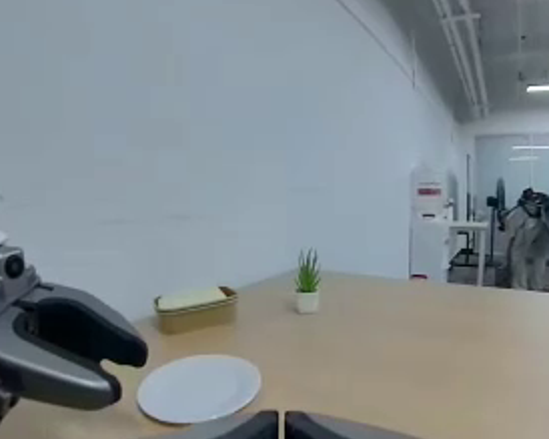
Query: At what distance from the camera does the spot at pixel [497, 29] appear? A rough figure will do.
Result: 320 centimeters
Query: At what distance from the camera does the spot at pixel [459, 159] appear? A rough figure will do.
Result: 456 centimeters
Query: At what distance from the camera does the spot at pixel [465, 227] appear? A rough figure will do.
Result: 311 centimeters
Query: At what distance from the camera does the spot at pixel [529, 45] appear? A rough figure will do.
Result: 333 centimeters
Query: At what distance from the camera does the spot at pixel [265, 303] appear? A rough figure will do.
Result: 70 centimeters
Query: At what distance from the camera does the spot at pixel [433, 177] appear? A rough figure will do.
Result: 249 centimeters
